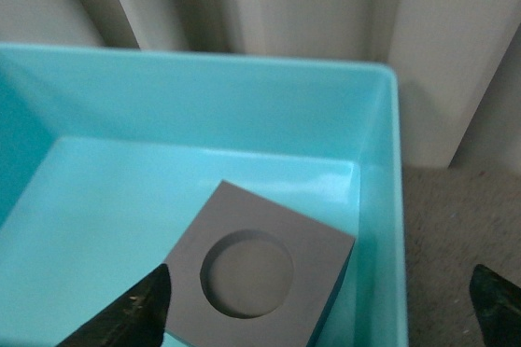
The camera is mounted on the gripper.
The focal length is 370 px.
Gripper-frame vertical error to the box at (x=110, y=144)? The TCP, moving up or down in the gripper's own frame to center on the box at (x=110, y=144), needs to go 0.072 m down.
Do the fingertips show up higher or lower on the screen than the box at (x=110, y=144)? In the 2D image, the fingertips appear lower than the box at (x=110, y=144).
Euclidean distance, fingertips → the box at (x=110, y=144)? The Euclidean distance from the gripper fingertips to the box at (x=110, y=144) is 0.322 m.
